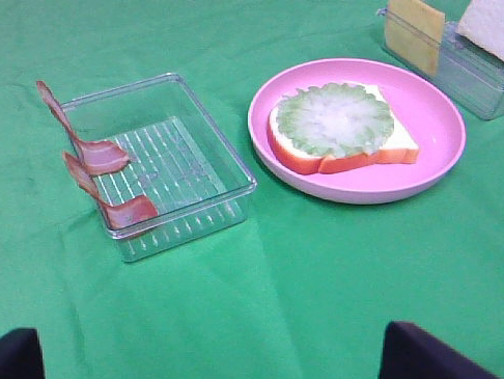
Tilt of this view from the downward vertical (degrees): 45 degrees
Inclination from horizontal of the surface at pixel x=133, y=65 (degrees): 0 degrees
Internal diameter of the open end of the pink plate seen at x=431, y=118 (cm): 20cm
